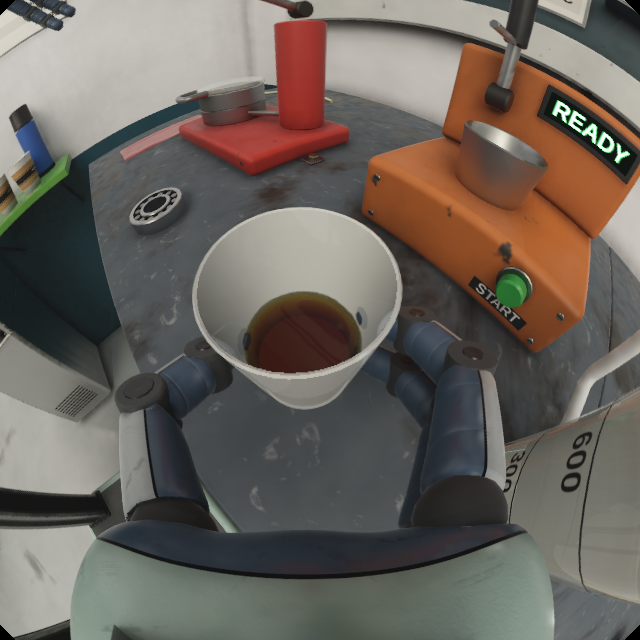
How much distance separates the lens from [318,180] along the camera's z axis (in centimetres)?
29.4

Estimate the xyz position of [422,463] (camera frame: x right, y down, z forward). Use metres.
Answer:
(0.030, 0.042, 0.067)

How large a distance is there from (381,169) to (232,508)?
0.903 ft

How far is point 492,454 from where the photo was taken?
40mm

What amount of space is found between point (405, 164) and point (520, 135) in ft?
0.478

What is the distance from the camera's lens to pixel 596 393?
0.522 feet

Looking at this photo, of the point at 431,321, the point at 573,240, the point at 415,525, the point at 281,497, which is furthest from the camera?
the point at 573,240

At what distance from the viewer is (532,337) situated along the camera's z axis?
0.560ft

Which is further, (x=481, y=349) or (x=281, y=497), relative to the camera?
(x=281, y=497)

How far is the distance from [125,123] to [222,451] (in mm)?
1095

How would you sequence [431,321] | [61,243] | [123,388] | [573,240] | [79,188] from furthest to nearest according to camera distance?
[61,243], [79,188], [573,240], [431,321], [123,388]

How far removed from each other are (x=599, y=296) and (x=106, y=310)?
1.680m

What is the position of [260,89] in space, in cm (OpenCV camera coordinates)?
(-10.1, -38.9, 32.3)

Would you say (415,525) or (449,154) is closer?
(415,525)

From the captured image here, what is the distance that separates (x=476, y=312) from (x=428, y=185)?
114 millimetres

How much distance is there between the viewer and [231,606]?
0.015 meters

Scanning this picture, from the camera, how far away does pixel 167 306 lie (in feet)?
0.659

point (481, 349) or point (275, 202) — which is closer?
point (481, 349)

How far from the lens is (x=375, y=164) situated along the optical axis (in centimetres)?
19.9

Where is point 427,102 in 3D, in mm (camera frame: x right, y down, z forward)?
(255, -516, 447)

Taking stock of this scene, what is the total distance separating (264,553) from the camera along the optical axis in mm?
25

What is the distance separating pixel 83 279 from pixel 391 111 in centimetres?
131.6

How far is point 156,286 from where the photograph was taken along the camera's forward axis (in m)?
0.212
